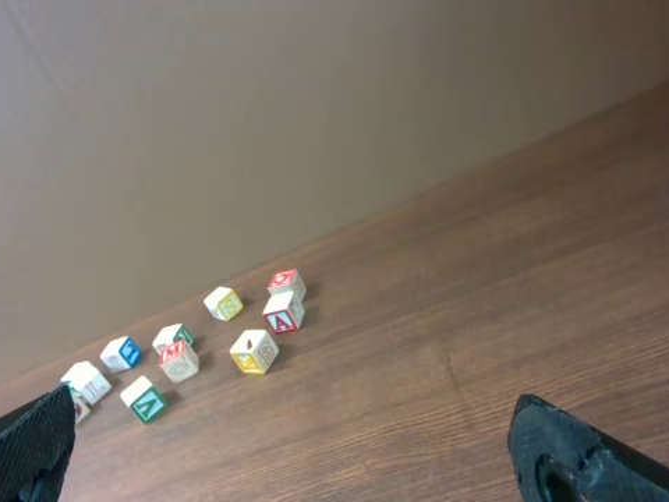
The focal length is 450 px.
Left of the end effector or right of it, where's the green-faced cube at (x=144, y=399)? left
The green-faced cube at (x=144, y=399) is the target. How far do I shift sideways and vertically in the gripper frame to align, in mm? left by 148, down by 246
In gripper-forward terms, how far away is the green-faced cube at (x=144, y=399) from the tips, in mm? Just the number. 269
